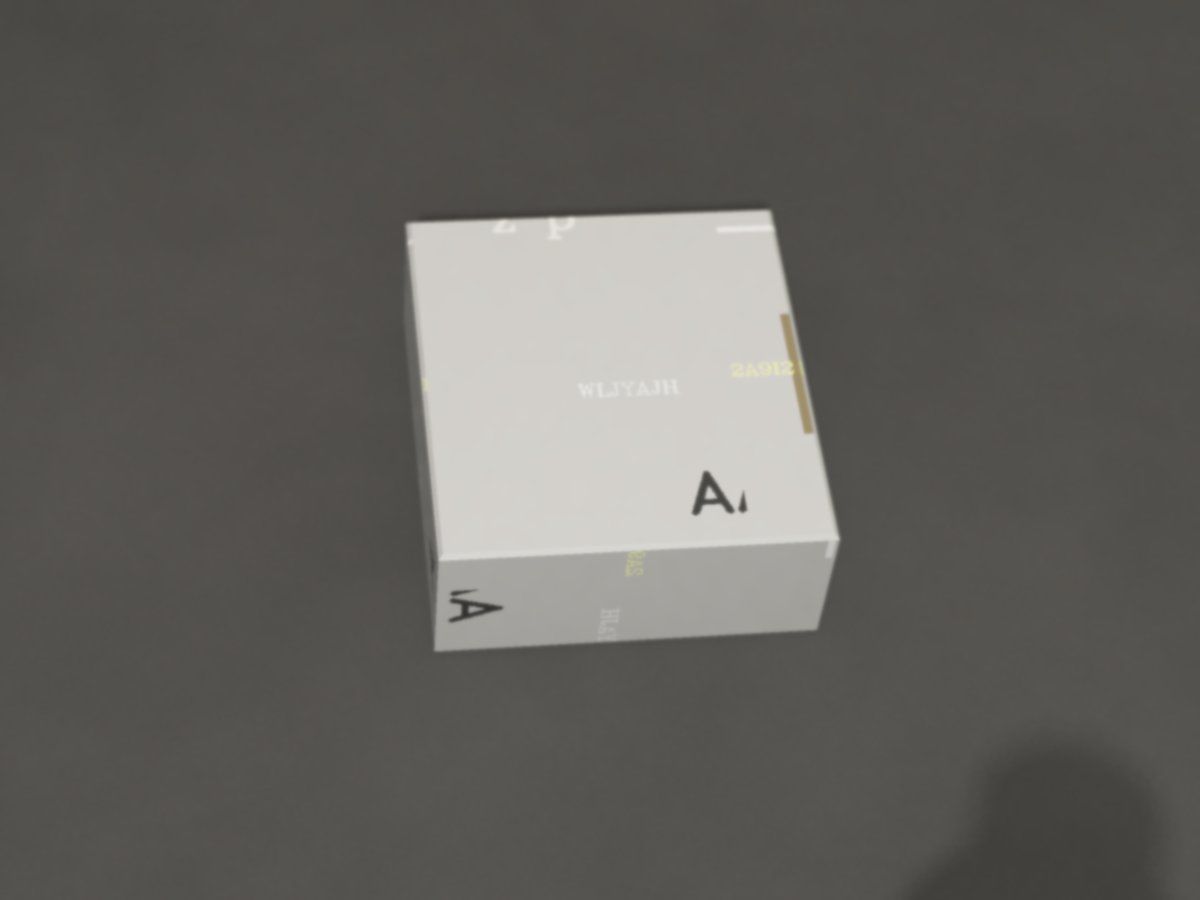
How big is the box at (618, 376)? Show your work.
Physical span: about 8.2 cm
Endpoints: (609, 216), (633, 639)
Span in pixels = sqrt((633 - 609)^2 + (639 - 216)^2) = 424 px
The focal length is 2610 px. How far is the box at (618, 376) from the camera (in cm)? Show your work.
Depth = focal length * physical span / span in pixels = 2610 * 8.2 / 424 = 50.5 cm
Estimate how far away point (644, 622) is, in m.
0.467
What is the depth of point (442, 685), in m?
0.463
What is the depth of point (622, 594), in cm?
45.9
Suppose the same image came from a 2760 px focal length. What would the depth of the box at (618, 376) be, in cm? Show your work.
Depth = focal length * physical span / span in pixels = 2760 * 8.2 / 424 = 53.4 cm
